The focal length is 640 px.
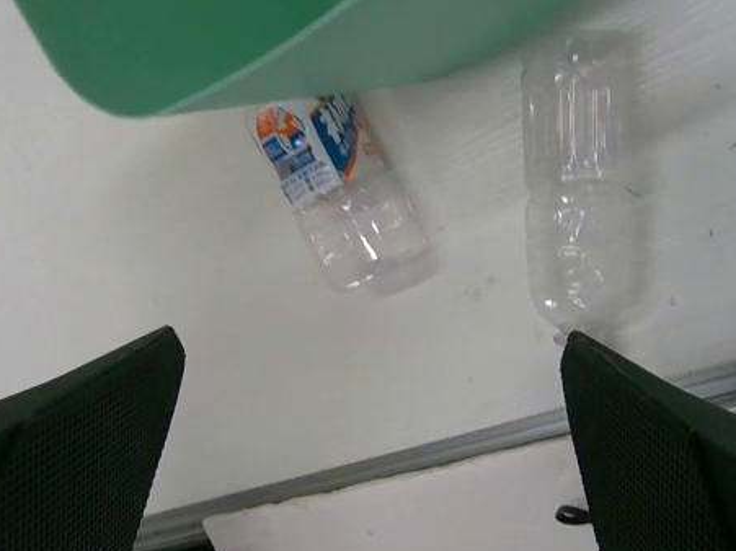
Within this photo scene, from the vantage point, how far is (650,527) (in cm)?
9.5

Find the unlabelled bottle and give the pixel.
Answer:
(580, 178)

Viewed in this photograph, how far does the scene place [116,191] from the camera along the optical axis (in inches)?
23.66

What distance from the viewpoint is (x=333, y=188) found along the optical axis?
0.427 m

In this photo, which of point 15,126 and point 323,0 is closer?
point 323,0

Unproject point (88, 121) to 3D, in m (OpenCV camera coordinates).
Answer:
(-0.255, -0.141, 0.593)

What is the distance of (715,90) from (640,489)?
0.343 metres

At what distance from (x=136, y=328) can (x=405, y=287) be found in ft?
0.976

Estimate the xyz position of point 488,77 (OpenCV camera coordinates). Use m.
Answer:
(0.081, -0.132, 0.421)

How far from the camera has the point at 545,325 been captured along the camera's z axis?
1.478 feet

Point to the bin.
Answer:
[283, 31]

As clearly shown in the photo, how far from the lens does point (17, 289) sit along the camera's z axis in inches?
27.74

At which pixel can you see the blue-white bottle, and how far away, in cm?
(340, 194), 43.2 cm

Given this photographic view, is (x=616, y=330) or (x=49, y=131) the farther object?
(x=49, y=131)

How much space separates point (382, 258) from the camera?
493mm

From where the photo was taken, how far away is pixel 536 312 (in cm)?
45.1

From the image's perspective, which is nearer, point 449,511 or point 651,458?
point 651,458

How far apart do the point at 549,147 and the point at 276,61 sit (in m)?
0.258

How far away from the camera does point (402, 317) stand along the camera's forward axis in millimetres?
502

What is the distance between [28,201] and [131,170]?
150 mm
